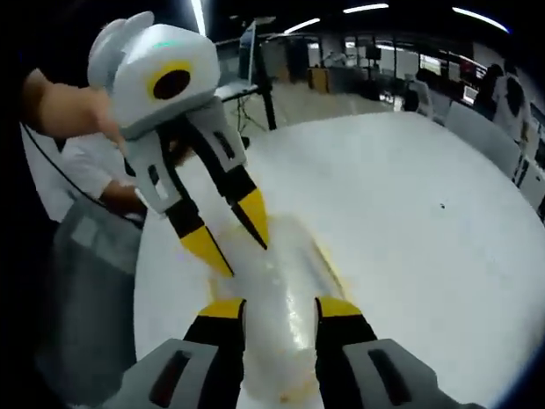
The distance from the camera to the container at (x=279, y=293) is 212 mm.
Between the point at (x=380, y=95) and the point at (x=379, y=120), the one more in the foreground is the point at (x=379, y=120).
The depth of the point at (x=187, y=98) is 95 mm.
The distance from the camera to the point at (x=265, y=252) is 259 mm.
The distance from the camera to the point at (x=200, y=64) comes out to 79 mm.
In camera coordinates, the point at (x=338, y=183) has a depth of 343 mm.
